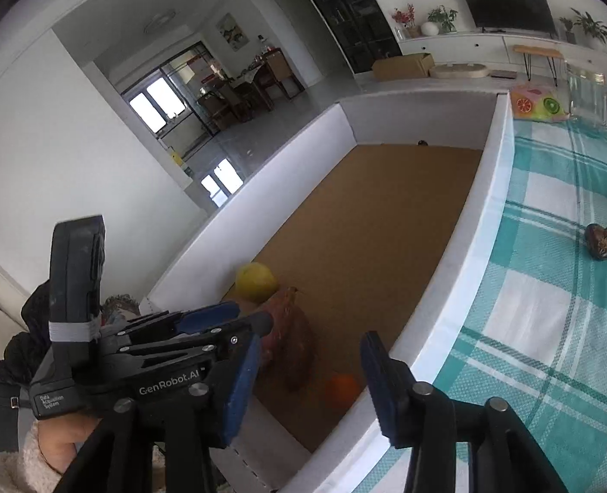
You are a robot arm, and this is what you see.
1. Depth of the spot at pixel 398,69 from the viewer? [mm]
Around 2164 mm
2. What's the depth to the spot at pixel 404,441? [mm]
Around 58 mm
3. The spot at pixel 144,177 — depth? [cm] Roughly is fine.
Around 160 cm
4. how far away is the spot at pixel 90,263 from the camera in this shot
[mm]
Around 98 mm
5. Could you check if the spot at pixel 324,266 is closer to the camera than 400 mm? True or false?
True
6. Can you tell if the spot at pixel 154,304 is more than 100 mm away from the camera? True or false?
True
